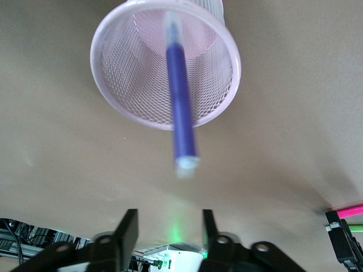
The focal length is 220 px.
Prompt: distance left right from fingers to the pink holder seen at x=142, y=96?
(A) 0.02 m left (B) 0.02 m right
Response: A

Prompt: How far are the gripper fingertips from the dark purple pen seen at x=182, y=108?
(A) 0.05 m (B) 0.09 m
Response: B

